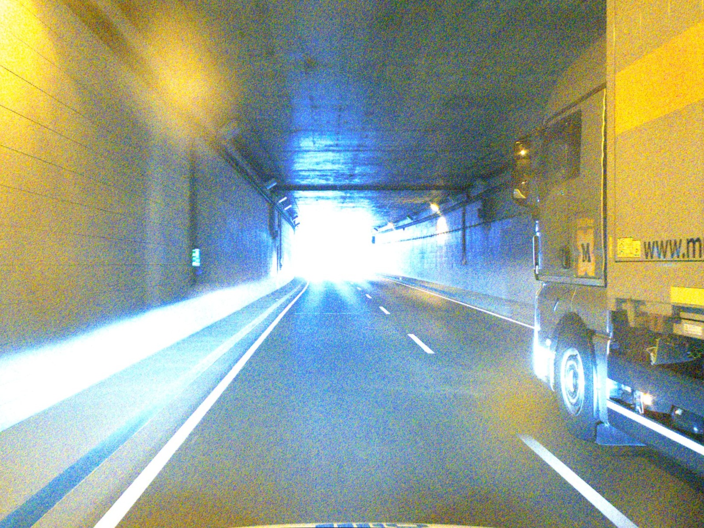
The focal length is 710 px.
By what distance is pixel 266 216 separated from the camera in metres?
28.9

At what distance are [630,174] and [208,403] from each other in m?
4.83

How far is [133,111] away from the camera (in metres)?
9.26

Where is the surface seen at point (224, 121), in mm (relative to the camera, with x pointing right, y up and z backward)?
(-3013, 3200, -16619)

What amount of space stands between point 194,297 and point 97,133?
613cm

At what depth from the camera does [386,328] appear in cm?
1649

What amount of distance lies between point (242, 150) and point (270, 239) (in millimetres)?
11246

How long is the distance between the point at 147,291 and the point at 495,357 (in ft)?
18.4

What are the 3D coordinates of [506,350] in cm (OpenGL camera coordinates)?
(268, -143, -1242)

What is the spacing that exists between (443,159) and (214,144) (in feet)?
32.9

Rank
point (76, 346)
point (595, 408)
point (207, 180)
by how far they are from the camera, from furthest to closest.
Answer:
point (207, 180), point (76, 346), point (595, 408)

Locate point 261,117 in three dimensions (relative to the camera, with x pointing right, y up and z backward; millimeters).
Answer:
(-2076, 3185, -16173)

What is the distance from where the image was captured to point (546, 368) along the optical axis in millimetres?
7621

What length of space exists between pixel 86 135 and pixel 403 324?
11.3 meters

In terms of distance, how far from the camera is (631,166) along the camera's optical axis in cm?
525

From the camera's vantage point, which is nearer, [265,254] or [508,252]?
[508,252]

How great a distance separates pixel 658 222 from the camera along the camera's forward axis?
4853 mm

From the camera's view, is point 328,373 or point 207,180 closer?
point 328,373

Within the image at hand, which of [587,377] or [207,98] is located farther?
[207,98]

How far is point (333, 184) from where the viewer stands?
3056 cm

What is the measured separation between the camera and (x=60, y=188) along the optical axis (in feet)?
22.1

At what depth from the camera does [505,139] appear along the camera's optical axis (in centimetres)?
1952

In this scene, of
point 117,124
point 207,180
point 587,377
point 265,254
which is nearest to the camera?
point 587,377
